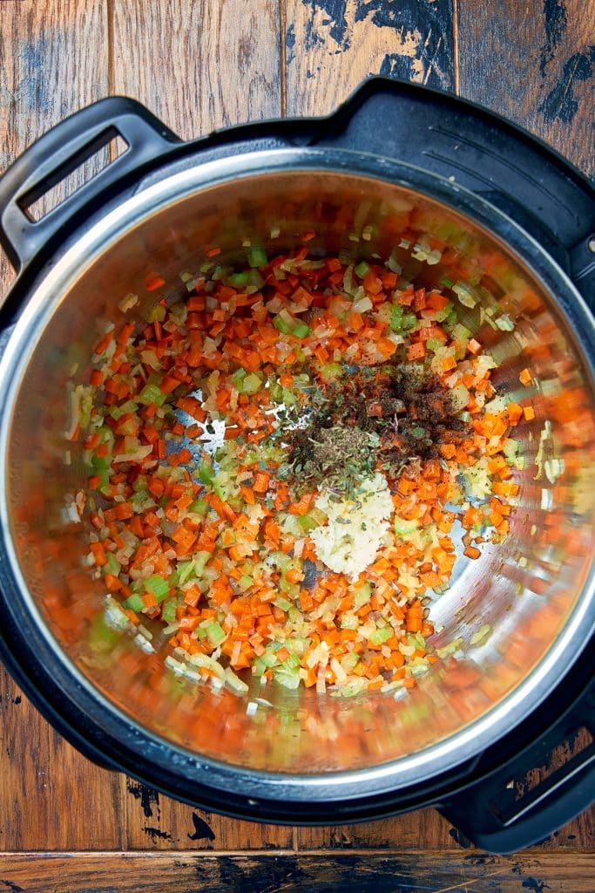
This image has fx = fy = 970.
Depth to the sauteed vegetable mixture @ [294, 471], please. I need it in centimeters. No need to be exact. 43
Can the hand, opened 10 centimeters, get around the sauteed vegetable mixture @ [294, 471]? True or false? false
